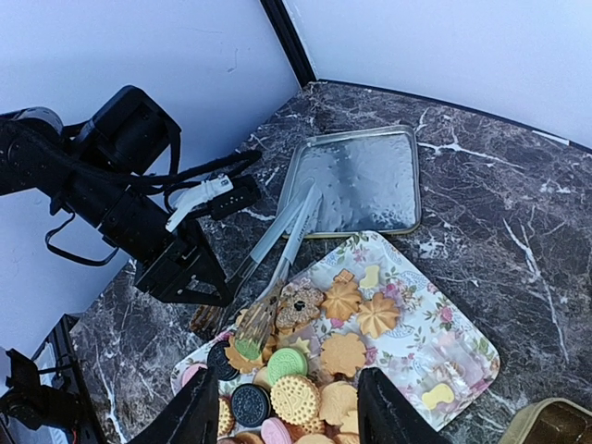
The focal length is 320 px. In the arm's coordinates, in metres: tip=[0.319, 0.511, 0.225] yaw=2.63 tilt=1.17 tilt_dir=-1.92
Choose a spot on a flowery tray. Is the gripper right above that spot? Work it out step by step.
Flowery tray: pixel (435, 349)
Where the gripper would land: (370, 418)
Gap right in the picture ≈ 0.066 m
Gap up in the picture ≈ 0.052 m
Picture right, in the arm's axes = (cos(yaw), sin(yaw)) = (cos(2.63), sin(2.63)) = (-0.872, 0.490)
Picture up, in the arm's axes = (-sin(yaw), cos(yaw)) = (-0.490, -0.872)
Move = gap right · picture right + gap up · picture up = 0.066 · (-0.872, 0.490) + 0.052 · (-0.490, -0.872) = (-0.083, -0.013) m
Goal = tip + move = (0.319, 0.511) + (-0.083, -0.013) = (0.236, 0.498) m
Distance to move = √((-0.083)² + (-0.013)²) = 0.084 m
Lined up (within 0.02 m)? 0.084 ≥ 0.02, so no
